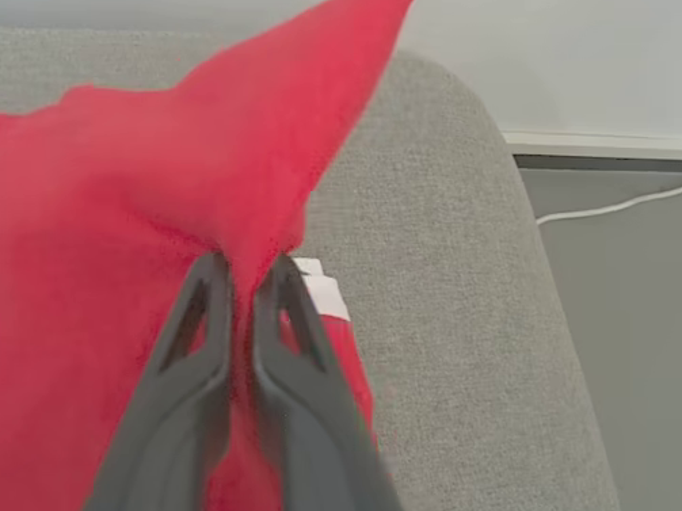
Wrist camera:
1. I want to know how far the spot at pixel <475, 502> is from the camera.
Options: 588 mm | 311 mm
311 mm
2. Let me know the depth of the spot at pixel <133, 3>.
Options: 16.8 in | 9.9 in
16.8 in
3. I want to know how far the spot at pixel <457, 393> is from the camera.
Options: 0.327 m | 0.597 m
0.327 m
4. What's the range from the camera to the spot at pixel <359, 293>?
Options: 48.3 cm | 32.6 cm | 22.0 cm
32.6 cm
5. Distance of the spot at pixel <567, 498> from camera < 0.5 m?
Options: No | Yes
Yes
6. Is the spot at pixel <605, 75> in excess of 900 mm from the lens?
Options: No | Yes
No
